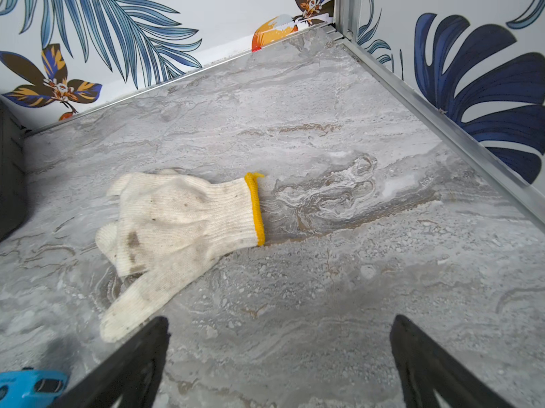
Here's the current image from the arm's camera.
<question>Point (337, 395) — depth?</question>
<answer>142 millimeters</answer>
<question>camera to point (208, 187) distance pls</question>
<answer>228 millimeters</answer>
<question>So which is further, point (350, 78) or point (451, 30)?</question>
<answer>point (350, 78)</answer>
